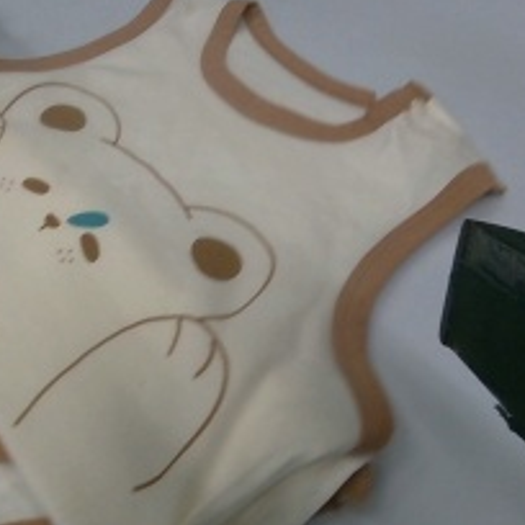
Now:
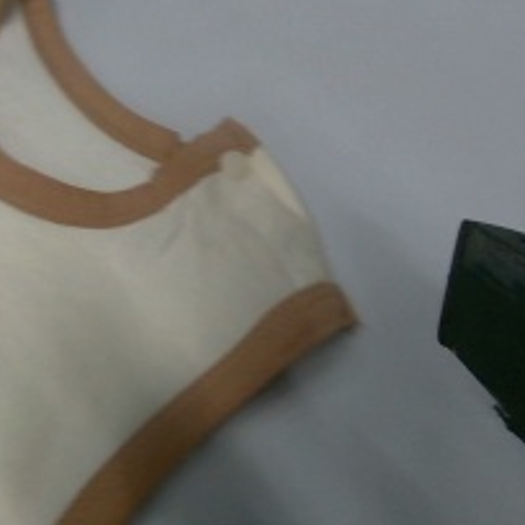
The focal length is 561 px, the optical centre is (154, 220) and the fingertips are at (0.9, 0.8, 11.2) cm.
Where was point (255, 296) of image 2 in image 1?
[441, 172]
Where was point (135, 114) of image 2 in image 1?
[341, 83]
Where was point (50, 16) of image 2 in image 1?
[267, 29]
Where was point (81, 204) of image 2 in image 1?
[321, 129]
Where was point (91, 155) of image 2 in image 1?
[318, 104]
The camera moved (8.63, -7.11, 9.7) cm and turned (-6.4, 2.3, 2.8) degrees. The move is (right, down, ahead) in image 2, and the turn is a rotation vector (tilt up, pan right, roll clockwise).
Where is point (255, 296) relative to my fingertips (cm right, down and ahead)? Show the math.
Same point in image 1: (441, 172)
Lens distortion: small
Corrected for the turn = (441, 172) rotated by (6.4, -2.3, -2.8) degrees = (414, 96)
Parallax in y = 96 - 296 = -200 px
Pixels from centre = 96 - 220 = -124 px
Depth = (focal length · move down - pixels from centre · move ahead) / parallax = (561 · (-7.11) - (-124) · 9.7) / (-200) = (-3988.71 - (-1202.8)) / (-200) = -2785.91 / (-200) = 13.9 cm
Right of the camera = (x - centre x) · depth / focal length = (255 - 154) · 13.9 / 561 = 2.5 cm
Down from the camera = (y - centre y) · depth / focal length = (296 - 220) · 13.9 / 561 = 1.9 cm
From the fingertips = (right, down, depth) - fingertips = (2.5, 1.9, 13.9) - (0.9, 0.8, 11.2) = (1.6, 1.1, 2.7) cm
Between the fingers? no
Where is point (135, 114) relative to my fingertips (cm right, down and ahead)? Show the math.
Same point in image 1: (341, 83)
Lens distortion: small
Corrected for the turn = (341, 83) rotated by (6.4, -2.3, -2.8) degrees = (314, 8)
Parallax in x = 314 - 135 = 179 px
Pixels from centre = 314 - 154 = 160 px
Depth = (focal length · move right - pixels from centre · move ahead) / parallax = (561 · 8.63 - 160 · 9.7) / 179 = (4841.43 - 1552) / 179 = 3289.43 / 179 = 18.4 cm
Right of the camera = (x - centre x) · depth / focal length = (135 - 154) · 18.4 / 561 = -0.6 cm
Down from the camera = (y - centre y) · depth / focal length = (114 - 220) · 18.4 / 561 = -3.5 cm
From the fingertips = (right, down, depth) - fingertips = (-0.6, -3.5, 18.4) - (0.9, 0.8, 11.2) = (-1.5, -4.3, 7.2) cm
Between the fingers? no
